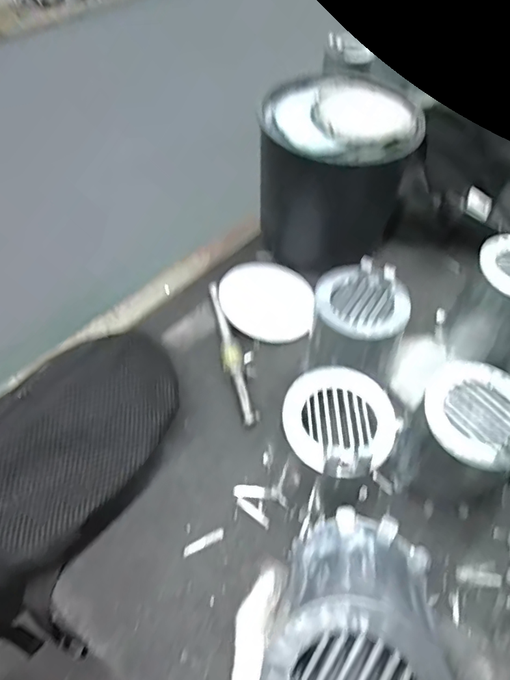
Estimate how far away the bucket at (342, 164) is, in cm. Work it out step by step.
Opposite edges: (318, 74), (318, 278)
True span: about 24.9 cm
Span in pixels = 278 - 74 = 204 px
Focal length: about 500 px
Distance = focal length * true span / span in pixels = 500 * 24.9 / 204 = 61.0 cm
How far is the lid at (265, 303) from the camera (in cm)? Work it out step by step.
Opposite edges: (219, 303), (314, 303)
True span: about 11.5 cm
Span in pixels = 314 - 219 = 95 px
Distance = focal length * true span / span in pixels = 500 * 11.5 / 95 = 60.5 cm
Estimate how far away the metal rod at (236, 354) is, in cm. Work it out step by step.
Opposite edges: (213, 282), (249, 427)
True span: about 16.4 cm
Span in pixels = sqrt((249 - 213)^2 + (427 - 282)^2) = 149 px
Distance = focal length * true span / span in pixels = 500 * 16.4 / 149 = 55.0 cm
